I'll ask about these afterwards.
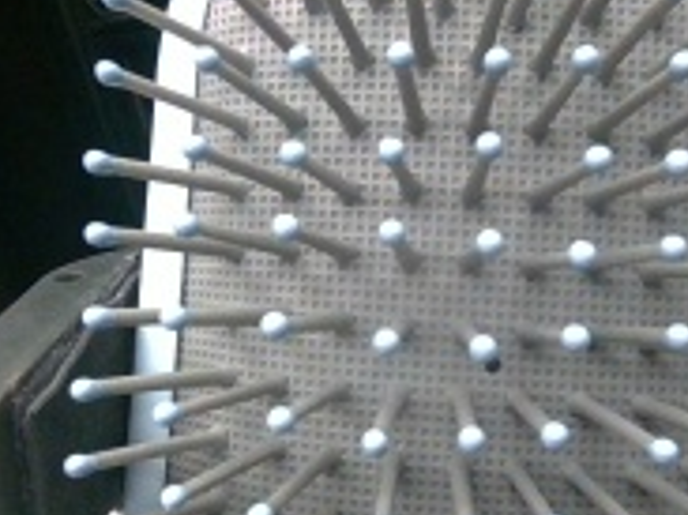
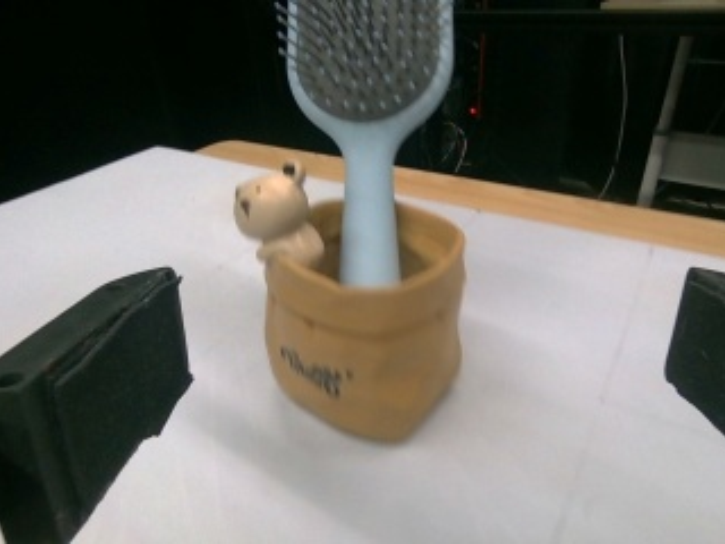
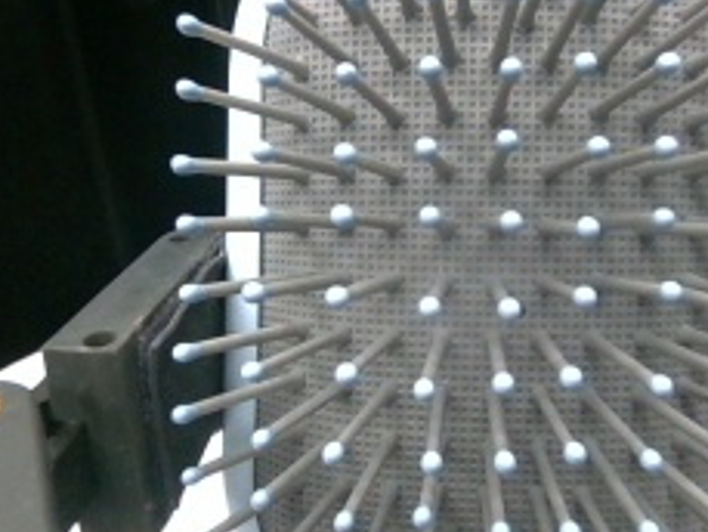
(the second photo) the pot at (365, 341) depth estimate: 0.171 m
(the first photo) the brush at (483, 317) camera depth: 0.092 m
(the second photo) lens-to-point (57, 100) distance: 1.093 m
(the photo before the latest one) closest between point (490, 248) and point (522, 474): Point (522, 474)
